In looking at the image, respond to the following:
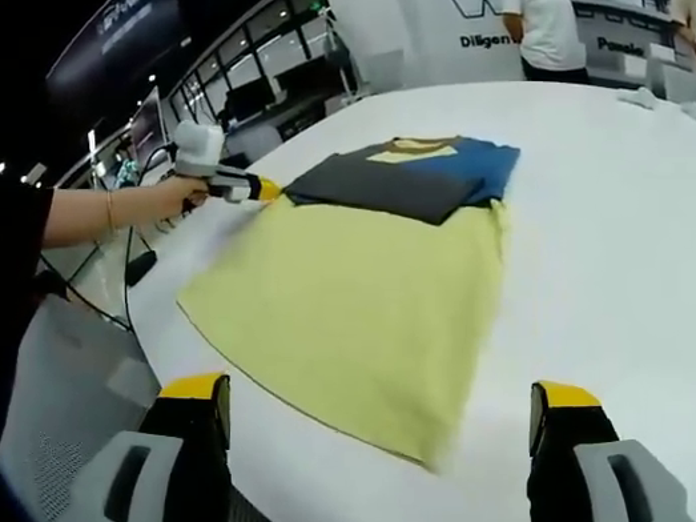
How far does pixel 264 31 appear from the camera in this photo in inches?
118.26

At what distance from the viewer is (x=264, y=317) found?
0.251 m

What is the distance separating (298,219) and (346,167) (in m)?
0.143

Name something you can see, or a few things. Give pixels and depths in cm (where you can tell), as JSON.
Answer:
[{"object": "white table", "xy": [652, 253]}, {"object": "brownish collar", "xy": [419, 143], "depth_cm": 43.5}]

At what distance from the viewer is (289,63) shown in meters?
3.238

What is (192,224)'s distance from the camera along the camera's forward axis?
57.7cm

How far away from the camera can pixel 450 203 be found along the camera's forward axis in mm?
275

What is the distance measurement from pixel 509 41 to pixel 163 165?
2636 mm

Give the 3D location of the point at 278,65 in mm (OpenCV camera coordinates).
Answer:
(-1100, -2856, 3346)

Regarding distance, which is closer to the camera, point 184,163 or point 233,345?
point 233,345

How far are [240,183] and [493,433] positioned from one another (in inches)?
16.46

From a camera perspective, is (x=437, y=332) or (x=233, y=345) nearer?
(x=437, y=332)

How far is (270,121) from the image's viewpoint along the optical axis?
6.650ft

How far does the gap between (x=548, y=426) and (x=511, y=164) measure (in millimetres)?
323

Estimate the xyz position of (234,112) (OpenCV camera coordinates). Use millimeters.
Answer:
(-1205, -1510, 2450)

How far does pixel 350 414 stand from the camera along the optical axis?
155 mm

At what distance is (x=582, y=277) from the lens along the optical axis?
6.18 inches
